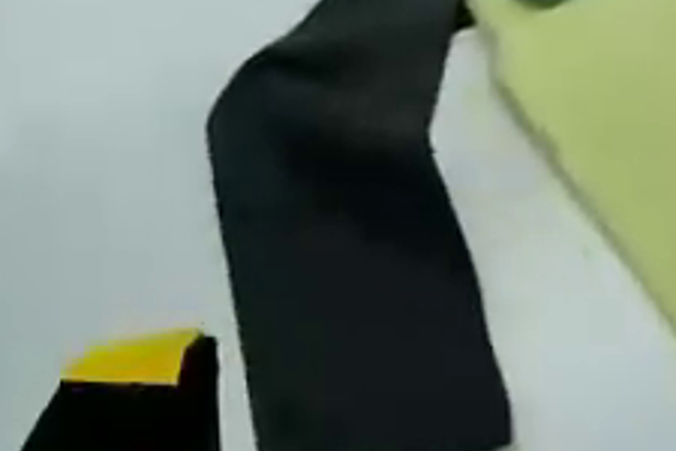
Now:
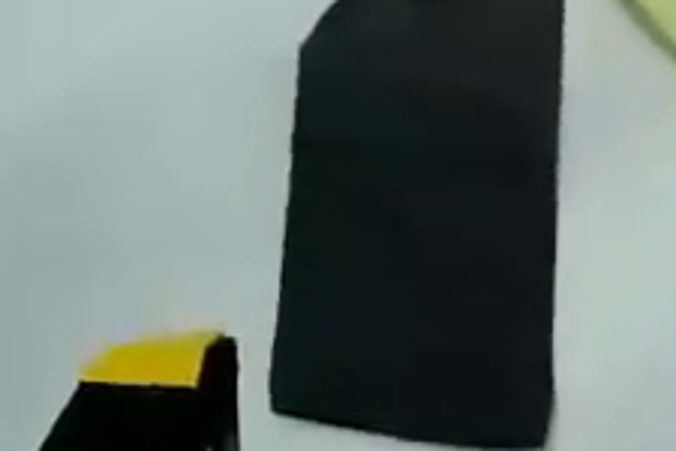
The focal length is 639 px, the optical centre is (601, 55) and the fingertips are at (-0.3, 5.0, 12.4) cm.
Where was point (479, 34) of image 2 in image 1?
[362, 119]
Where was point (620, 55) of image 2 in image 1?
[496, 149]
